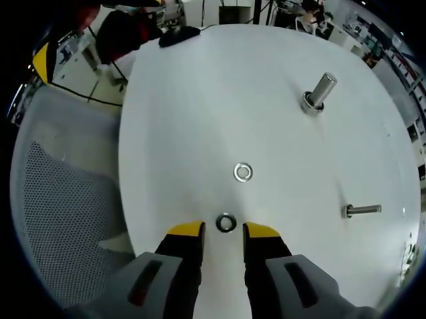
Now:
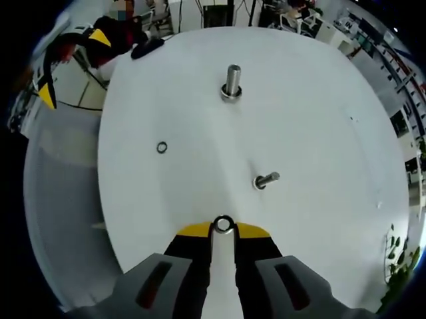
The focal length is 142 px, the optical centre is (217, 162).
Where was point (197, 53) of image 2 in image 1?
[248, 48]
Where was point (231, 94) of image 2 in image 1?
[314, 105]
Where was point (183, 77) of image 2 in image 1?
[243, 73]
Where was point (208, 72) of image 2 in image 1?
[273, 72]
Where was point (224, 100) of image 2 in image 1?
[305, 111]
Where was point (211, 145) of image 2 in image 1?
[303, 170]
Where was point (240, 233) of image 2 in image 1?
on the gripper
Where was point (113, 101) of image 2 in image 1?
[138, 95]
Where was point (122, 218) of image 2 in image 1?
hidden
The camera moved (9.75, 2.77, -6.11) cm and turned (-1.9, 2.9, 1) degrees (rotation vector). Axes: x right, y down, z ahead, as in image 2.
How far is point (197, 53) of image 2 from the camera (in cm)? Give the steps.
Match in image 1: (248, 48)
Lens distortion: too large to triangulate
Estimated depth: about 27.0 cm
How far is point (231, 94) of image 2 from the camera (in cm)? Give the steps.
Match in image 1: (314, 105)
Lens distortion: too large to triangulate
Estimated depth: about 20.9 cm
